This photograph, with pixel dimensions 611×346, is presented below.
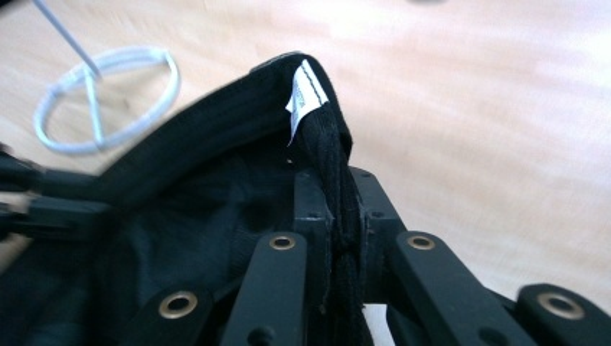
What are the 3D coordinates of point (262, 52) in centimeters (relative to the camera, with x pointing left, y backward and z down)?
(4.0, -30.2, -11.6)

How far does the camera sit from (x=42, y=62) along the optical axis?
35.7 centimetres

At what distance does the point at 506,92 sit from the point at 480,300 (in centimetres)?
22.6

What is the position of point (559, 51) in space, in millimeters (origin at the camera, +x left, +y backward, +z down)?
(-200, -244, -95)

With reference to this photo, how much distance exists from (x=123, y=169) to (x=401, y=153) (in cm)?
17.5

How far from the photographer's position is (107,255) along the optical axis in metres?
0.185

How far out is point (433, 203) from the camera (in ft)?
0.616

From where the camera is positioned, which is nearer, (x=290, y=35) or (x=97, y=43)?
(x=290, y=35)

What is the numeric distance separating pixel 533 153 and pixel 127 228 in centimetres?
25.9

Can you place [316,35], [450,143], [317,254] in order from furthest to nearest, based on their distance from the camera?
[316,35] > [450,143] > [317,254]

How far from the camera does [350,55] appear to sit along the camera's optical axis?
0.915 feet

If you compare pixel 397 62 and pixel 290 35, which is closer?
pixel 397 62

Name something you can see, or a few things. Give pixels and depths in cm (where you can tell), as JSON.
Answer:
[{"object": "small white label", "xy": [301, 98]}, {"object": "black cap", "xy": [216, 188], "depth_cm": 18.8}]

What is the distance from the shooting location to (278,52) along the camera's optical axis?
298 mm

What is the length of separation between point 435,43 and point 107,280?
0.986 feet

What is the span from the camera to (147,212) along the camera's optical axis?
0.194 metres

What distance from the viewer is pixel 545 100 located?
21.9 cm

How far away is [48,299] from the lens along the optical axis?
0.560 feet
